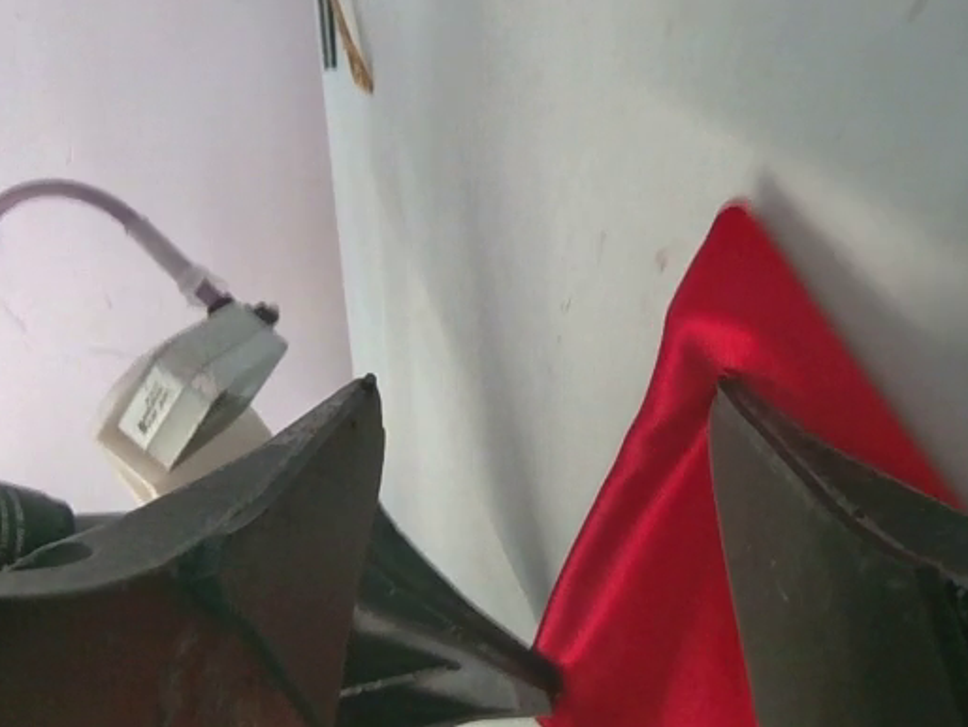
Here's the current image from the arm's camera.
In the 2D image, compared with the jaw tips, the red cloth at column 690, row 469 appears lower.
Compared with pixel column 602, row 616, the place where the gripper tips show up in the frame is higher.
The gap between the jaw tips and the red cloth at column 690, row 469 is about 1.5 inches.
